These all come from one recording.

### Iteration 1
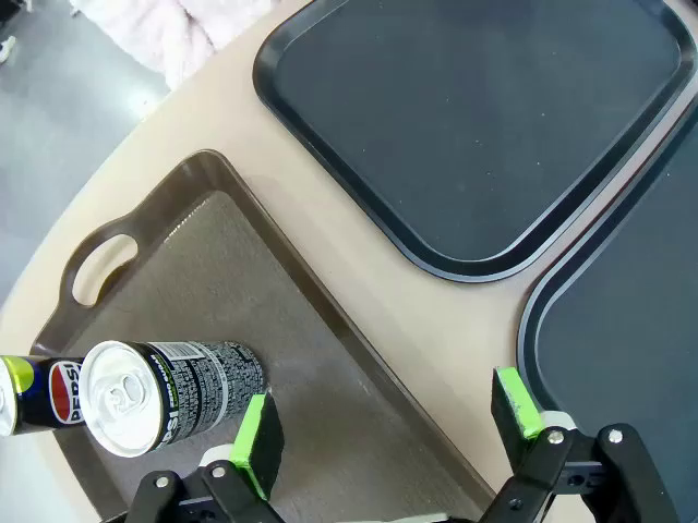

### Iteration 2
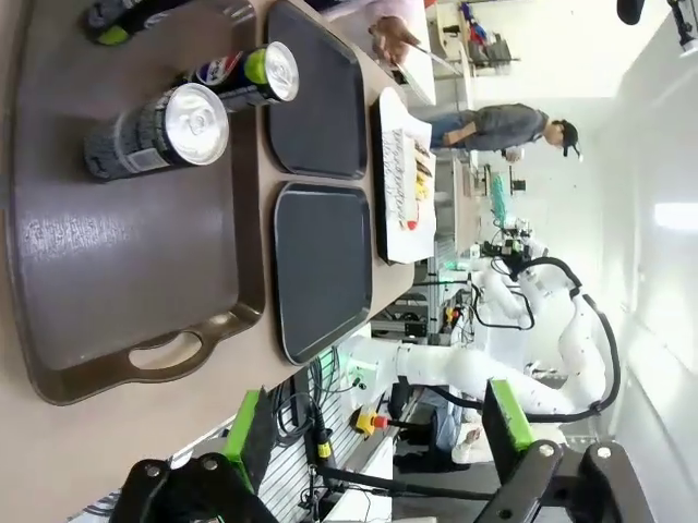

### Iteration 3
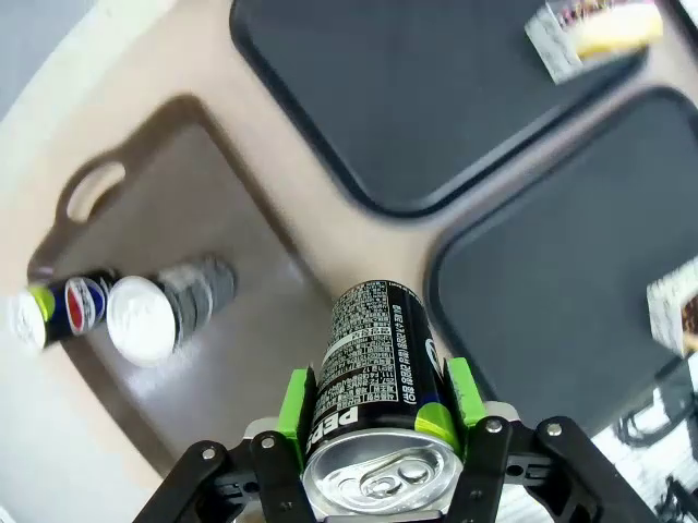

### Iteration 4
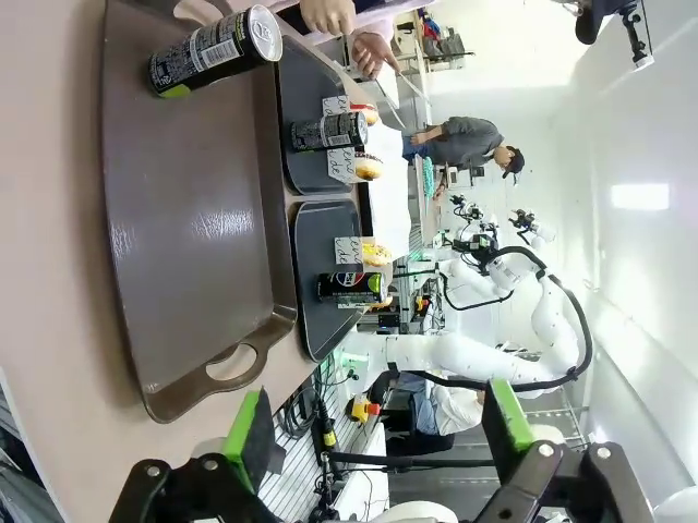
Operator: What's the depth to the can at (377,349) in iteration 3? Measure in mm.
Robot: 123mm
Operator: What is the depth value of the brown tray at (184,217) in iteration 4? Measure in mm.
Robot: 348mm
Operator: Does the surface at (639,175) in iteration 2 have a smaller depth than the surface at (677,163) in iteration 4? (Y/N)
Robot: N
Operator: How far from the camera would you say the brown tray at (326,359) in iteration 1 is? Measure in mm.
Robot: 248mm
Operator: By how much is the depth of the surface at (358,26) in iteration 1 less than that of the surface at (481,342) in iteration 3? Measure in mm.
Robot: 59mm
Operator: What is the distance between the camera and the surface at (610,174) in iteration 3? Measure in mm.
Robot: 291mm
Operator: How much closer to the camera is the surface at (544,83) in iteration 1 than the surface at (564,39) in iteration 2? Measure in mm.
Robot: 2910mm
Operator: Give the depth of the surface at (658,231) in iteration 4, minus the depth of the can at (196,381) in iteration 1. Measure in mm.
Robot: 2458mm
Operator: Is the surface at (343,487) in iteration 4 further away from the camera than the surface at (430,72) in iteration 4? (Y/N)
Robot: N
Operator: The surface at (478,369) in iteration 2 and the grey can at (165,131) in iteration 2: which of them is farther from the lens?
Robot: The surface at (478,369) in iteration 2
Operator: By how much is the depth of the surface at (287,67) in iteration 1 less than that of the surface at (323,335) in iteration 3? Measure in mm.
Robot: 58mm
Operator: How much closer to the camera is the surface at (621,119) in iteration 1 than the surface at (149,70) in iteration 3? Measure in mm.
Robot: 61mm
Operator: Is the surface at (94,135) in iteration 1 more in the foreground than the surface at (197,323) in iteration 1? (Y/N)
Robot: N
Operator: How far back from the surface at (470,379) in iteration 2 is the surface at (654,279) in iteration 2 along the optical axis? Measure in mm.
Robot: 1987mm
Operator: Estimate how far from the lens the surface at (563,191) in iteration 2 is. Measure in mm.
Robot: 3894mm
